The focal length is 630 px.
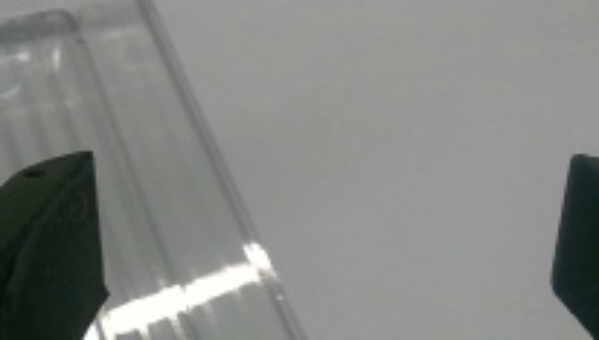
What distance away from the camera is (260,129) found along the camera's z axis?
24.7cm

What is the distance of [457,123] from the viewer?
0.902 feet

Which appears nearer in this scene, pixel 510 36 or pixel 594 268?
pixel 594 268

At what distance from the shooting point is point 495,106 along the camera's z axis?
0.937ft

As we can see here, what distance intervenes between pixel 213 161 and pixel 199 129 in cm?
1.5

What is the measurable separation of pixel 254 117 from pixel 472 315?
0.111 meters

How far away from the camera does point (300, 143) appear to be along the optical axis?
0.248 metres

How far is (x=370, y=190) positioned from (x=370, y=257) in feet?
0.092

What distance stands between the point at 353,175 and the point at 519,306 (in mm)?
79

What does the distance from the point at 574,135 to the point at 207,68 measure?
0.166 meters

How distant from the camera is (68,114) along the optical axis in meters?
0.230

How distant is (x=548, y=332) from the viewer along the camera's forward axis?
23.9cm

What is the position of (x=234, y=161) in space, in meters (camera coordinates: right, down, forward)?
(-0.025, -0.003, 0.238)

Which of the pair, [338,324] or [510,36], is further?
[510,36]

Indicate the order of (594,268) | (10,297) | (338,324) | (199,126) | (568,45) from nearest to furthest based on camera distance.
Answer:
(10,297), (594,268), (338,324), (199,126), (568,45)

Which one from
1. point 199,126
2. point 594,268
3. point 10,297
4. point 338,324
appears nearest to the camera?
point 10,297

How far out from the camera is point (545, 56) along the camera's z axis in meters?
0.309

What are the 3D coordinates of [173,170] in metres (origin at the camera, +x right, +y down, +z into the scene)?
(-0.047, 0.000, 0.230)

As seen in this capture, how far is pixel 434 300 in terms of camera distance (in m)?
0.232

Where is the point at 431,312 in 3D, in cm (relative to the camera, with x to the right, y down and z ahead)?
(4.7, 5.1, 22.9)

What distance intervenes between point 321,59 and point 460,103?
0.211 ft

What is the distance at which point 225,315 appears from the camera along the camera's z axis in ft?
0.688
